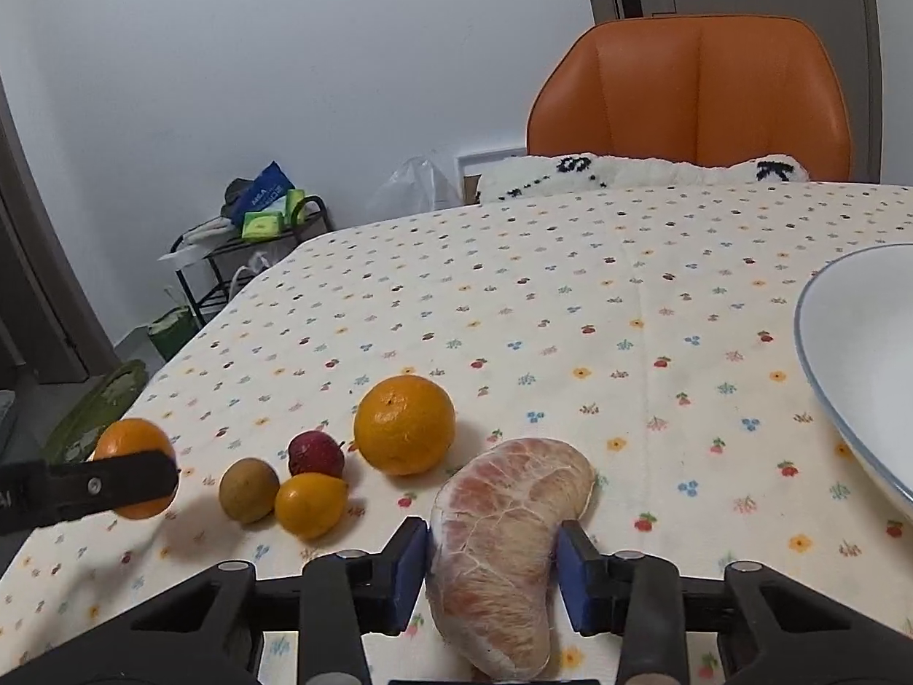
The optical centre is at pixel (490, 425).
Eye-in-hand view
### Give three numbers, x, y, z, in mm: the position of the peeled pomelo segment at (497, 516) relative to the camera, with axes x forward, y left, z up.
[135, 0, -29]

